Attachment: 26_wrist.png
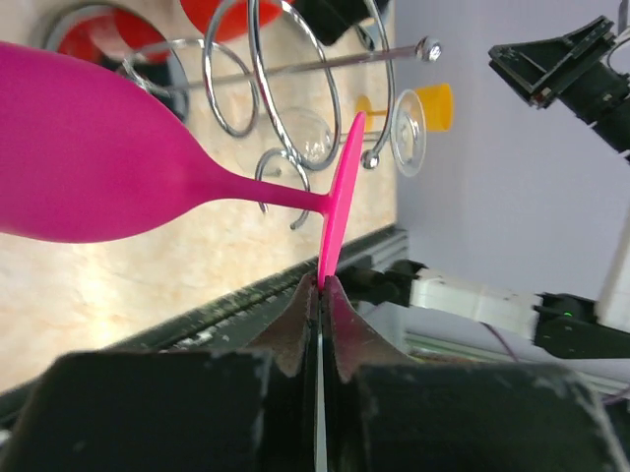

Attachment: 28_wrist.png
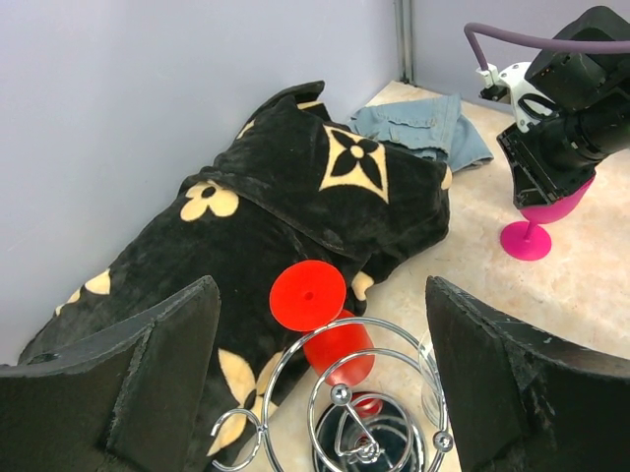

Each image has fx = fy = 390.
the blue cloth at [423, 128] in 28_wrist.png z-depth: 0.783 m.
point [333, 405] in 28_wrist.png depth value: 0.515 m.
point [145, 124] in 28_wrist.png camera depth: 0.564 m.
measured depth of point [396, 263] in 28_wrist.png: 0.589 m.
